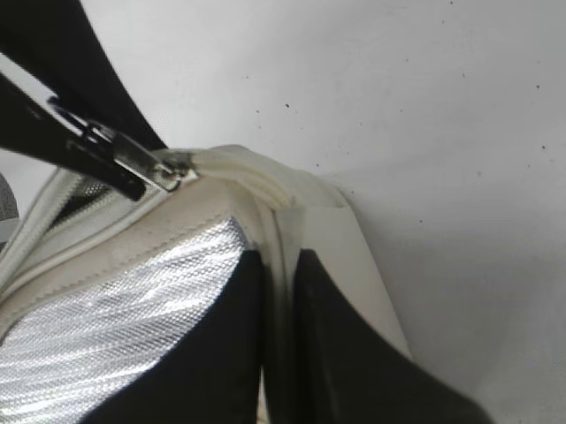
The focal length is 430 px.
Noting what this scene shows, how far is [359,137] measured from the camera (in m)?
0.24

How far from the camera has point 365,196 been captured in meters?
0.23

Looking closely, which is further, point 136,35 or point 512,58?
point 136,35

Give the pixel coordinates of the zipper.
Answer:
(54, 198)

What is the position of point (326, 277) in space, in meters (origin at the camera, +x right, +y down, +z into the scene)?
(0.010, 0.019, 0.100)

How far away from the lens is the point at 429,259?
0.729ft

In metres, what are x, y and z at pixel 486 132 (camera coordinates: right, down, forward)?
(0.100, -0.032, 0.216)

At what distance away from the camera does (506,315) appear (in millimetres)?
211

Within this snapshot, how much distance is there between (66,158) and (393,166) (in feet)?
0.53

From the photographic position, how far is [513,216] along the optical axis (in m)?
0.21

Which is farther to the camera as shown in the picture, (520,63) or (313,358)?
(520,63)

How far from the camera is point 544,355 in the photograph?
0.20m

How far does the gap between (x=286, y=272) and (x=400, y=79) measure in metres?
0.16

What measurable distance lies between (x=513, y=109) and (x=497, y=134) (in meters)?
0.01

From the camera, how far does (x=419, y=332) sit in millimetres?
224

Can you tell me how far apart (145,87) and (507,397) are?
0.880ft

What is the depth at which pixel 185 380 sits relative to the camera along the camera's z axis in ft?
0.21
